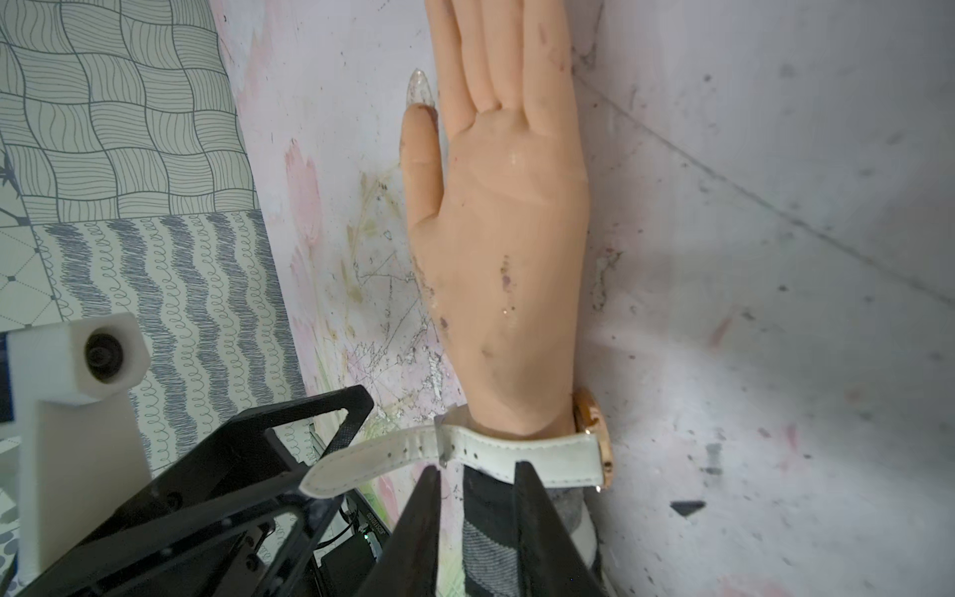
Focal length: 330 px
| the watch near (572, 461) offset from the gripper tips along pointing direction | 1.4 centimetres |
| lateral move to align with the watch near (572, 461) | right 3.3 centimetres |
